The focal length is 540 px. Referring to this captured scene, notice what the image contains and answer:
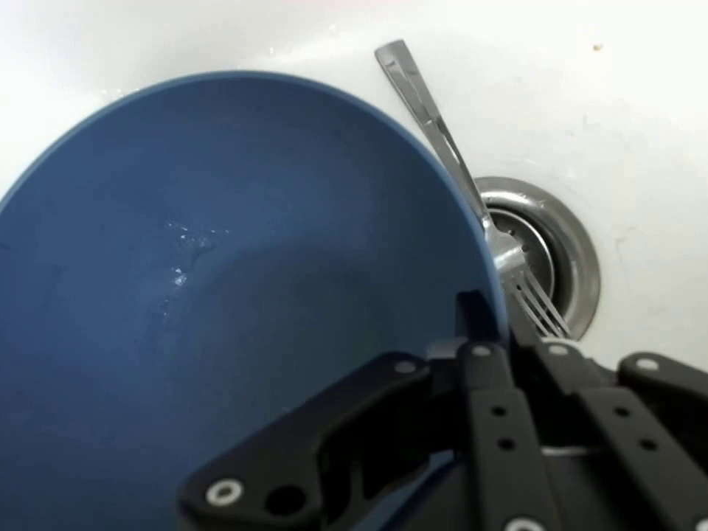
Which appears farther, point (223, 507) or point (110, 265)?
point (110, 265)

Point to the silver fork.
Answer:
(461,170)

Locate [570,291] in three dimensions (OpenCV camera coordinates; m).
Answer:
(0.123, 0.015, 0.299)

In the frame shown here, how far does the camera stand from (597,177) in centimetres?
31.3

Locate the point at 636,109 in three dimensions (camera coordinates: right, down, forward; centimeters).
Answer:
(17.5, -9.6, 32.4)

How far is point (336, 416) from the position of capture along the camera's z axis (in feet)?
0.338

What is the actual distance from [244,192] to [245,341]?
0.178 ft

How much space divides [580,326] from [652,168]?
0.108 m

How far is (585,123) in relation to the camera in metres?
0.322

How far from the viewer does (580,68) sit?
33.1 centimetres

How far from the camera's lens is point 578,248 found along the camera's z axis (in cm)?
30.4

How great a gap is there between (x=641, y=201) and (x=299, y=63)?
21.8 centimetres

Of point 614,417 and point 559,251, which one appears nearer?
point 614,417

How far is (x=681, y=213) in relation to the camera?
0.304 metres

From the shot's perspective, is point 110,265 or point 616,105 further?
point 616,105

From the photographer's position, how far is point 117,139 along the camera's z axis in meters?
0.163

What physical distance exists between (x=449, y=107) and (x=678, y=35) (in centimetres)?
16.1

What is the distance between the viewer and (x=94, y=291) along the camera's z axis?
18.1cm

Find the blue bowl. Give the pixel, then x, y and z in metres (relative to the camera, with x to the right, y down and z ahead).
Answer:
(248, 220), at (-0.037, -0.016, 0.193)

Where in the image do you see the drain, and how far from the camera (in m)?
(586,254), 0.302 m
